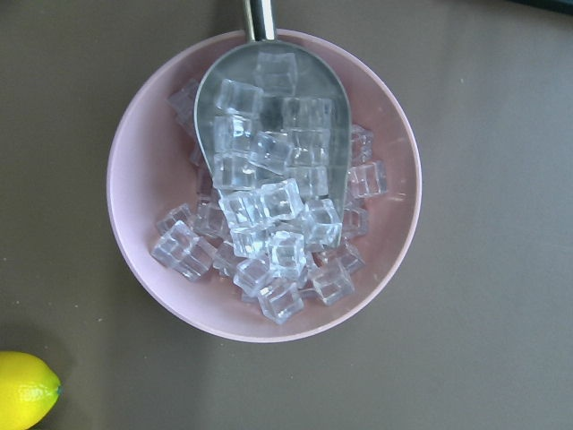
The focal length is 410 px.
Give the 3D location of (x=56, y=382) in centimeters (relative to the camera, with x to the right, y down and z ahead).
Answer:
(-19.2, 14.0, 34.4)

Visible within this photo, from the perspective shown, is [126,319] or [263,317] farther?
[126,319]

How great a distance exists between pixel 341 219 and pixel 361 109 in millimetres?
84

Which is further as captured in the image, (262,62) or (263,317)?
(263,317)

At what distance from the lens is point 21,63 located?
1.144ft

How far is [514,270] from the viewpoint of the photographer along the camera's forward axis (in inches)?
14.39

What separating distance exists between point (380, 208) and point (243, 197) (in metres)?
0.107

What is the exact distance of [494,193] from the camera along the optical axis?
1.183 feet

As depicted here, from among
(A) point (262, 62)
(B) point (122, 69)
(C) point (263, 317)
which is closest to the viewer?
(A) point (262, 62)

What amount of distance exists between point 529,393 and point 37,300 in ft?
1.468

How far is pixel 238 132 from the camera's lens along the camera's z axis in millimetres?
264

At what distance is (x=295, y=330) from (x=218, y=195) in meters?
0.111

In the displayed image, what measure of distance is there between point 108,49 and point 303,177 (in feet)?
0.696

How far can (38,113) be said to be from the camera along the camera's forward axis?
352 millimetres

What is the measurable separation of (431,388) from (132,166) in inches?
12.41

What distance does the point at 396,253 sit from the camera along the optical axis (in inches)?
10.72

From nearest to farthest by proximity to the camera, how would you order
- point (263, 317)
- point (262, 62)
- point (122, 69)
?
point (262, 62) < point (263, 317) < point (122, 69)

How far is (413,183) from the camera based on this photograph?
0.270 meters

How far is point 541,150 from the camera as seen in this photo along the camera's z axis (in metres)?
0.359

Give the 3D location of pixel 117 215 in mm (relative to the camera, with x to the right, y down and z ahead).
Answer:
(-108, 1, 264)

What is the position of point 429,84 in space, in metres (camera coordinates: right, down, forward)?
(0.121, -0.110, 0.354)

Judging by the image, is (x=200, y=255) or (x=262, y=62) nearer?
(x=262, y=62)

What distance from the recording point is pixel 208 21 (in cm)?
34.9
